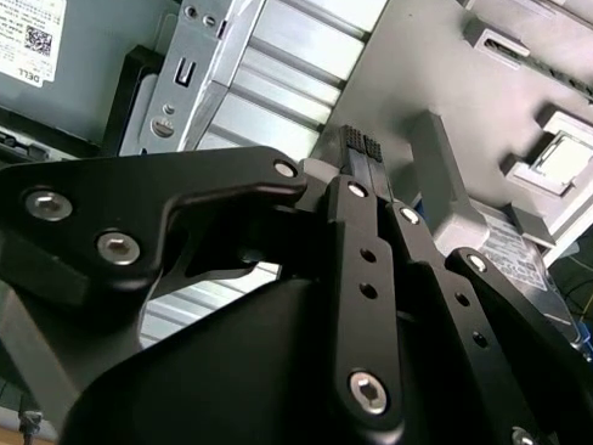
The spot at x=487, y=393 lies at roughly 7.2 centimetres from the camera.
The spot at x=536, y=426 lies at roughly 7.0 centimetres from the camera.
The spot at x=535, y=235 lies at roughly 37.3 centimetres from the camera.
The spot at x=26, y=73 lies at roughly 20.4 centimetres from the camera.
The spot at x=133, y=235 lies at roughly 7.7 centimetres from the camera.
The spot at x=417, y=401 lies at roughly 7.6 centimetres from the camera.
